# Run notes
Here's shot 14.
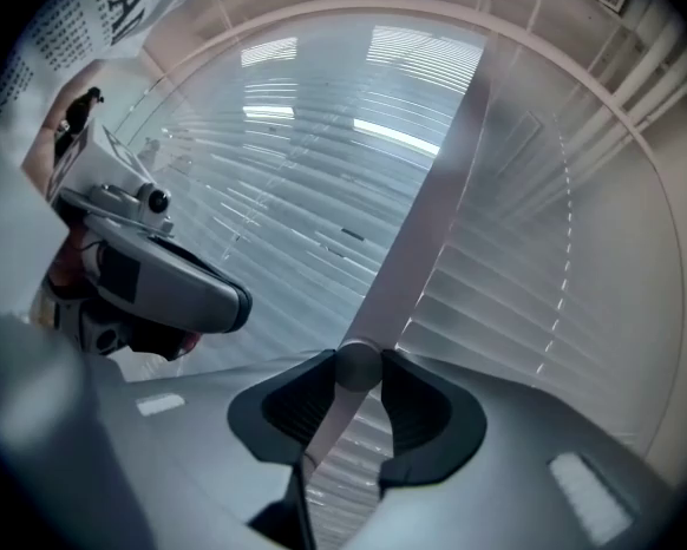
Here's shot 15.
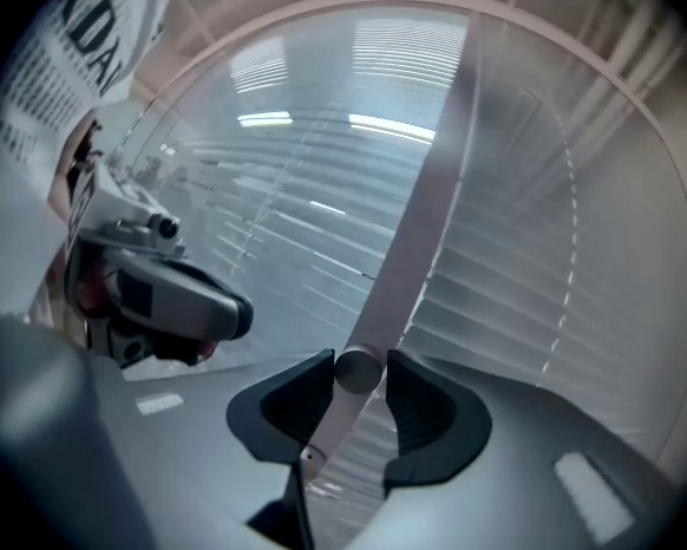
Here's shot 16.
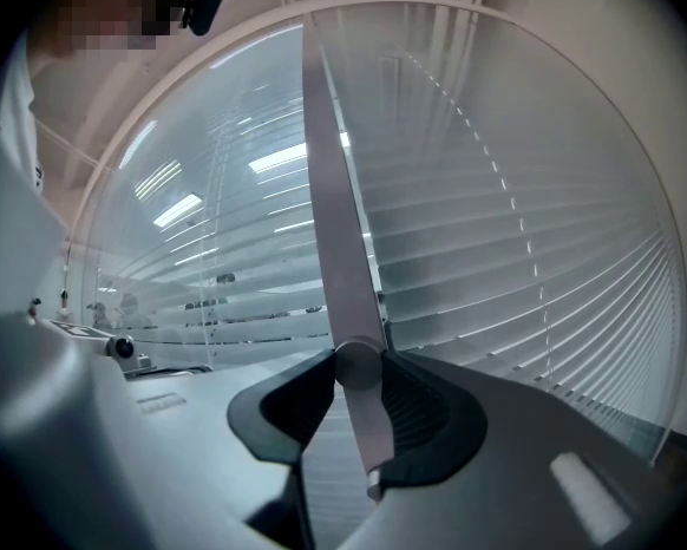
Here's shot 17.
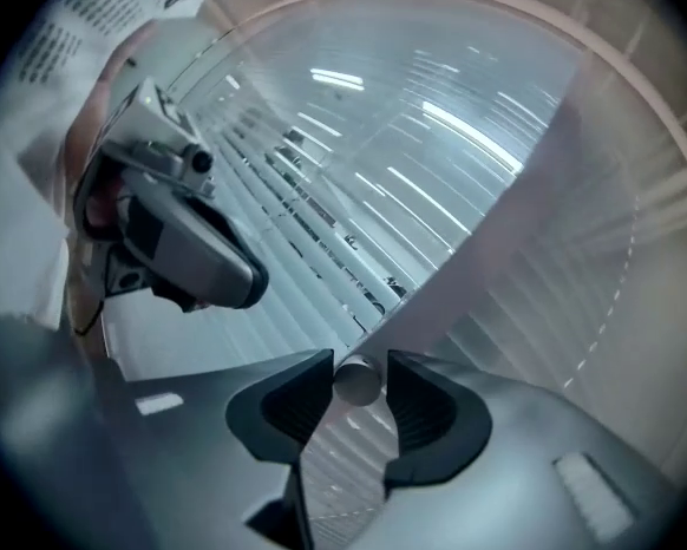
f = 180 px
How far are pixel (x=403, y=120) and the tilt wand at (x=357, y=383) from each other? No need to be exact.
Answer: about 0.27 m
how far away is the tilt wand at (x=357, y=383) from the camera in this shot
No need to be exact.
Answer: about 0.10 m
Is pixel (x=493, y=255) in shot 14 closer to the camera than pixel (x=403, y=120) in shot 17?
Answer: yes
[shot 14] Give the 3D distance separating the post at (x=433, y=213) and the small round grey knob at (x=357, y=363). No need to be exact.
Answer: about 0.12 m
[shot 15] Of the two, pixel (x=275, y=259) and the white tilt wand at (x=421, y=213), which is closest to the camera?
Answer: the white tilt wand at (x=421, y=213)
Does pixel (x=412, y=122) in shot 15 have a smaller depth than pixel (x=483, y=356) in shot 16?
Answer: no
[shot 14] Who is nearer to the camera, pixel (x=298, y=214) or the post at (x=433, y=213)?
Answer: the post at (x=433, y=213)
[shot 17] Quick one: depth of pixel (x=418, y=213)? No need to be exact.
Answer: about 0.15 m
